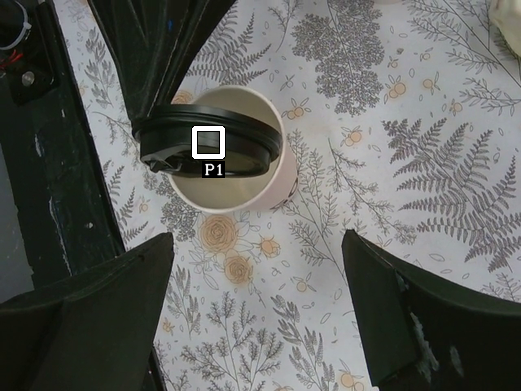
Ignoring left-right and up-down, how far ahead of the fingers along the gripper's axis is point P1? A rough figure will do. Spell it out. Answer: four centimetres
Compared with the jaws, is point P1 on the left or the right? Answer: left
